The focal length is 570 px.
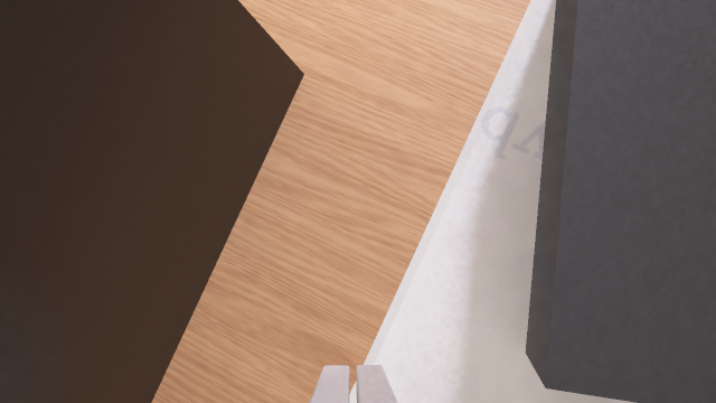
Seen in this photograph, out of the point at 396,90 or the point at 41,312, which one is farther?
the point at 396,90

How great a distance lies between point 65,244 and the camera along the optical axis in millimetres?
519

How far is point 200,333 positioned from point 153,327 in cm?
10.0

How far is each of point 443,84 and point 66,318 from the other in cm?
54.8

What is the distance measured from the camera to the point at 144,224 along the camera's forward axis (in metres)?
0.62

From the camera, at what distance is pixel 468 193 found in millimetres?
108

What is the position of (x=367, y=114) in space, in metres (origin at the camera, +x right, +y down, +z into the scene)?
(0.014, -0.124, 0.817)

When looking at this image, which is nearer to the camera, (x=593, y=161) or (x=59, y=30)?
(x=593, y=161)

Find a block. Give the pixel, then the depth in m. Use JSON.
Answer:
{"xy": [628, 204], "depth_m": 0.074}

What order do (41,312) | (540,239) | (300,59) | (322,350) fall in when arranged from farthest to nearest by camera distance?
(300,59) → (322,350) → (41,312) → (540,239)

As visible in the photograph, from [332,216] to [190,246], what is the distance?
198 mm

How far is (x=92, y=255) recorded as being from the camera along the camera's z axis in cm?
56.2

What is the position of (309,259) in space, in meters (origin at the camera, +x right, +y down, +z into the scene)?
(-0.069, 0.082, 0.811)

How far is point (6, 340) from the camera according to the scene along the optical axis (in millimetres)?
501

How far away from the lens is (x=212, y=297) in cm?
83.4

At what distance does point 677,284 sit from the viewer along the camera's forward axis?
0.07 meters

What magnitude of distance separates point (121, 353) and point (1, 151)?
0.36 metres

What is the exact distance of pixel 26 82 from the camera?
0.41 meters
